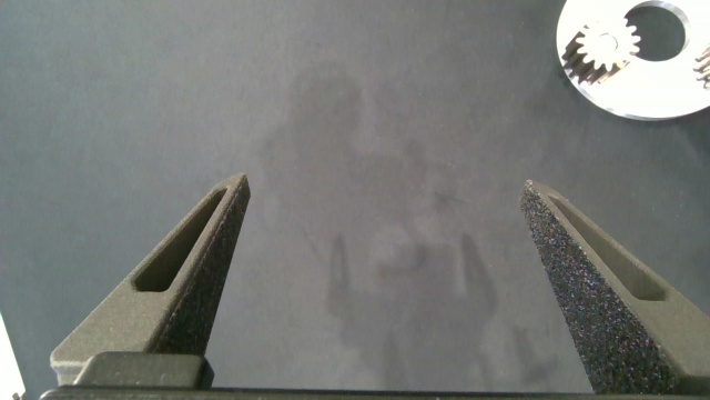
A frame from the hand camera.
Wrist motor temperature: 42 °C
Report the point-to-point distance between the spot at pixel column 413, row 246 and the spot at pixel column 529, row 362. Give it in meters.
0.123 m
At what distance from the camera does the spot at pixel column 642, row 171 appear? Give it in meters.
0.272 m
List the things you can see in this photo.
Two gripper fingers, a dark grey surface with shadows on it, a pale disc with a hole and small gears, and a bit of something white at the left edge.
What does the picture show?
It shows a view between two open gripper fingers looking at a mostly bare dark surface, where a light-coloured round plate with small toothed gears sits partly out of frame.
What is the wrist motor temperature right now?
42 °C
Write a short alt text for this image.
An open gripper above a dark surface, with a pale disc carrying small gears in the top right corner.
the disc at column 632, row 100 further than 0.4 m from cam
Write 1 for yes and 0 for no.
0
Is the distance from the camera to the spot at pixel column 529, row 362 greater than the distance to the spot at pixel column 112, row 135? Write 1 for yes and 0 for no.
0
